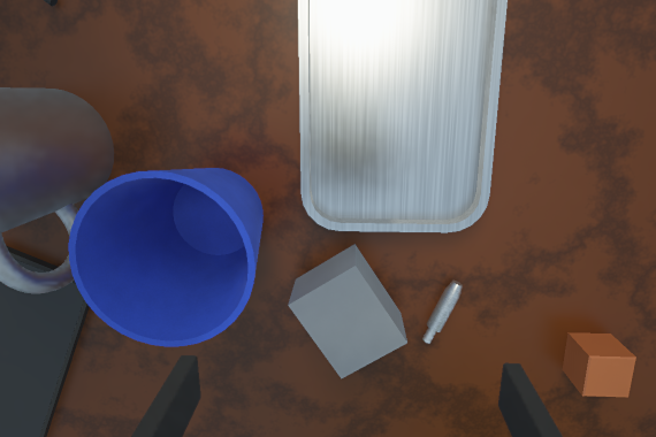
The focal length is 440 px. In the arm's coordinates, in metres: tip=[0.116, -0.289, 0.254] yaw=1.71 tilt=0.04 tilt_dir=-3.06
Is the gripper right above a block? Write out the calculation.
Block: pixel (348, 312)
Where the gripper would land: (350, 214)
Error right in the image ≈ -0.001 m
Error up in the image ≈ -0.048 m
Image right, in the arm's axes = (cos(yaw), sin(yaw)) = (cos(1.71), sin(1.71)) = (-0.139, 0.990)
Image up, in the arm's axes = (-sin(yaw), cos(yaw)) = (-0.990, -0.139)
Move = error right × image right + error up × image up = -0.001 × (-0.139, 0.990) + (-0.048) × (-0.990, -0.139) = (0.048, 0.006) m
Target = tip + move = (0.116, -0.289) + (0.048, 0.006) = (0.164, -0.283) m
Length of the move = √(0.048² + 0.006²) = 0.048 m
Lined up (within 0.02 m)? 0.048 ≥ 0.02, so no
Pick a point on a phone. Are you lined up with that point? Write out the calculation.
Phone: pixel (13, 359)
Where the gripper would land: (350, 214)
Error right in the image ≈ -0.219 m
Error up in the image ≈ -0.102 m
Image right, in the arm's axes = (cos(yaw), sin(yaw)) = (cos(1.71), sin(1.71)) = (-0.139, 0.990)
Image up, in the arm's axes = (-sin(yaw), cos(yaw)) = (-0.990, -0.139)
Move = error right × image right + error up × image up = -0.219 × (-0.139, 0.990) + (-0.102) × (-0.990, -0.139) = (0.131, -0.203) m
Target = tip + move = (0.116, -0.289) + (0.131, -0.203) = (0.247, -0.492) m
Length of the move = √(0.131² + (-0.203)²) = 0.242 m
Lined up (within 0.02 m)? 0.242 ≥ 0.02, so no
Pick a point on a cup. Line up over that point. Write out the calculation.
Cup: pixel (168, 253)
Where the gripper would land: (350, 214)
Error right in the image ≈ -0.104 m
Error up in the image ≈ -0.020 m
Image right, in the arm's axes = (cos(yaw), sin(yaw)) = (cos(1.71), sin(1.71)) = (-0.139, 0.990)
Image up, in the arm's axes = (-sin(yaw), cos(yaw)) = (-0.990, -0.139)
Move = error right × image right + error up × image up = -0.104 × (-0.139, 0.990) + (-0.020) × (-0.990, -0.139) = (0.034, -0.100) m
Target = tip + move = (0.116, -0.289) + (0.034, -0.100) = (0.150, -0.389) m
Length of the move = √(0.034² + (-0.100)²) = 0.106 m
Lined up to begin with (within 0.02 m)? 0.106 ≥ 0.02, so no
